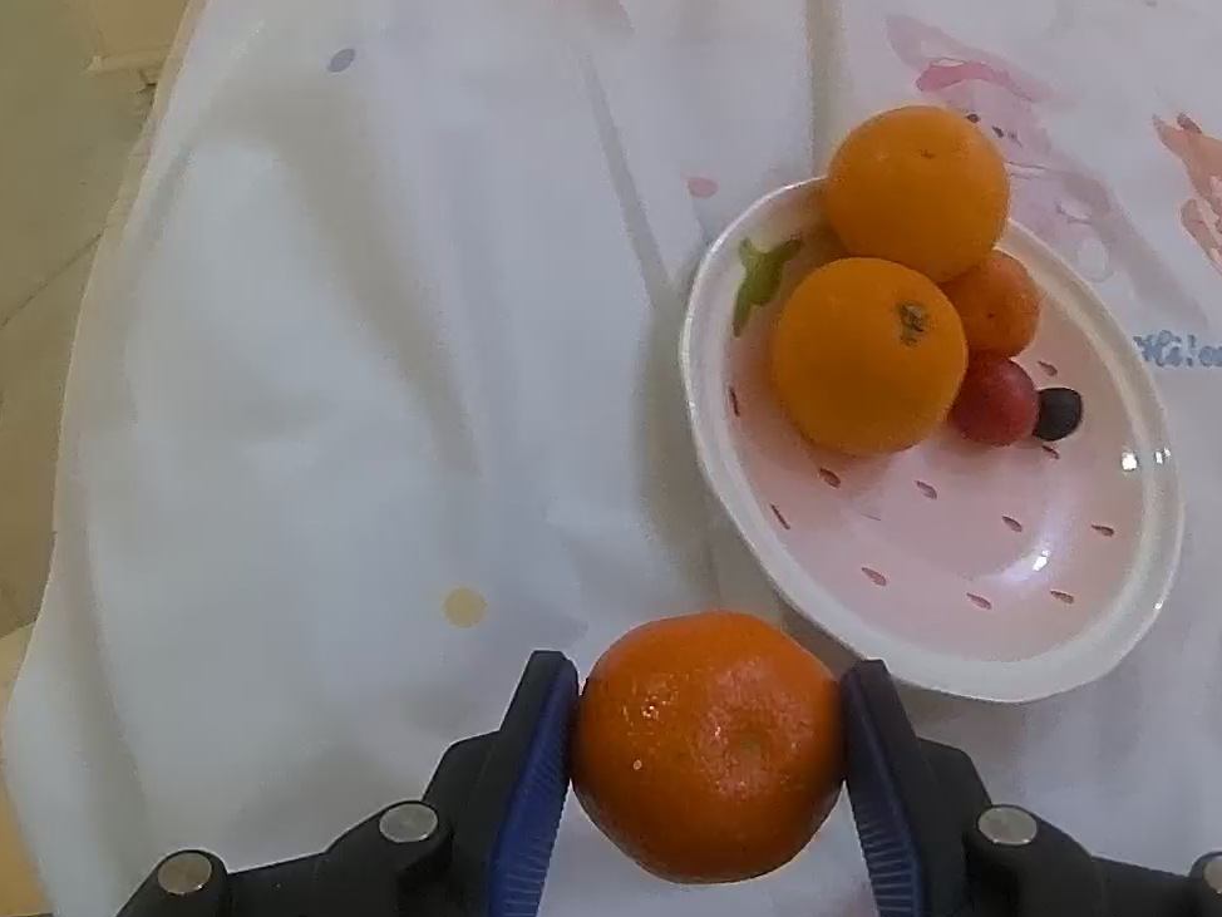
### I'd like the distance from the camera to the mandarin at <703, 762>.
9.8cm

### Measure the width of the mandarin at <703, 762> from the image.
3.8cm

